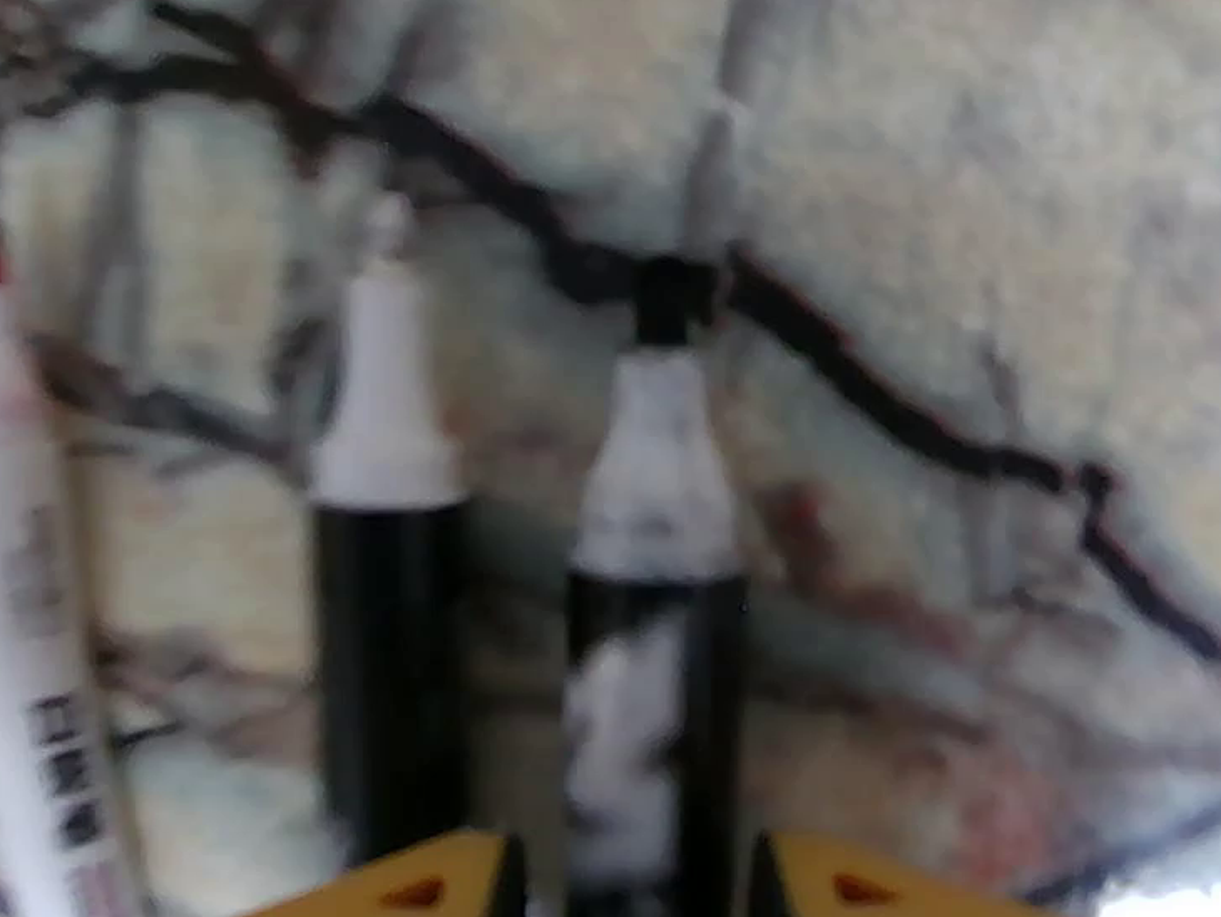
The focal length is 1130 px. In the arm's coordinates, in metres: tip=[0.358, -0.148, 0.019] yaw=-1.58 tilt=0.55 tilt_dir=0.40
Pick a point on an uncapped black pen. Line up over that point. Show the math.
Uncapped black pen: at (654, 571)
Spot straight below the gripper: (585, 836)
Error right in the picture ≈ 0.007 m
Error up in the picture ≈ 0.026 m
Picture right, in the arm's axes = (cos(yaw), sin(yaw)) = (cos(-1.58), sin(-1.58)) = (-0.009, -1.000)
Picture up, in the arm's axes = (-sin(yaw), cos(yaw)) = (1.000, -0.009)
Move = error right × picture right + error up × picture up = 0.007 × (-0.009, -1.000) + 0.026 × (1.000, -0.009) = (0.026, -0.007) m
Target = tip + move = (0.358, -0.148) + (0.026, -0.007) = (0.384, -0.155) m
Distance to move = √(0.026² + (-0.007)²) = 0.027 m
Lined up already (within 0.02 m)? 0.027 ≥ 0.02, so no
